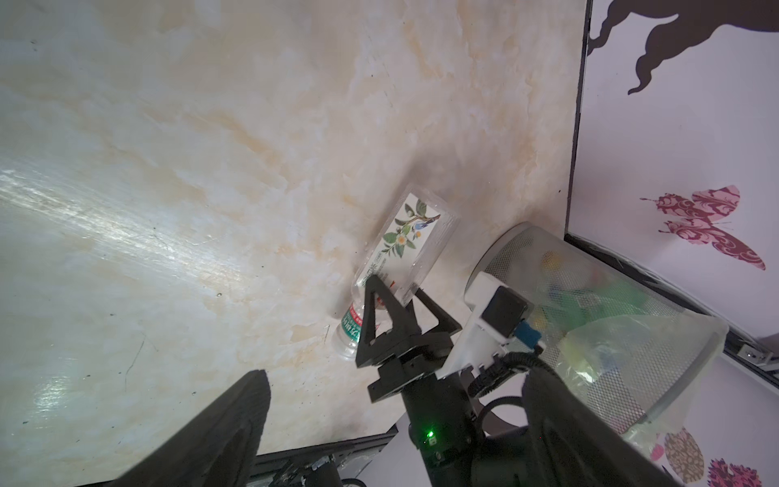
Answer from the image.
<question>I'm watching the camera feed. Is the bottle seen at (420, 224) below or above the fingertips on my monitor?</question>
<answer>above</answer>
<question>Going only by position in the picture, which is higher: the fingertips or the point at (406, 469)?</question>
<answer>the fingertips</answer>
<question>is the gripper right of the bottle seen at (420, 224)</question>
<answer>no</answer>
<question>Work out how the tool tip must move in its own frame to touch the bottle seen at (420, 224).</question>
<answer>right by 3.0cm, down by 3.0cm, forward by 18.9cm</answer>
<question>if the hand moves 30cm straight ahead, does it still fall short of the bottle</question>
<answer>no</answer>
